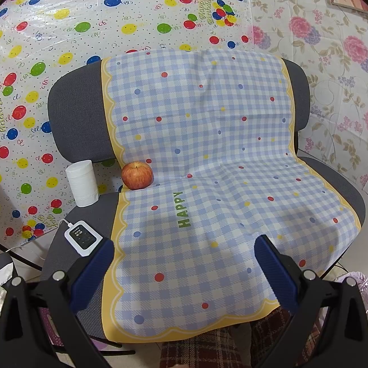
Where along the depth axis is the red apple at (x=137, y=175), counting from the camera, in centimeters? approx. 41.7 cm
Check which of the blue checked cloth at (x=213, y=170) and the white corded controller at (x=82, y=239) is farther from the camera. the blue checked cloth
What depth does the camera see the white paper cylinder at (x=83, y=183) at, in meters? approx. 0.375 m
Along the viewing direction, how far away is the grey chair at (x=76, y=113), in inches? approx. 14.0 in
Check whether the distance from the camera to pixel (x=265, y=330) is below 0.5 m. yep
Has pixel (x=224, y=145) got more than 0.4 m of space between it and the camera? yep
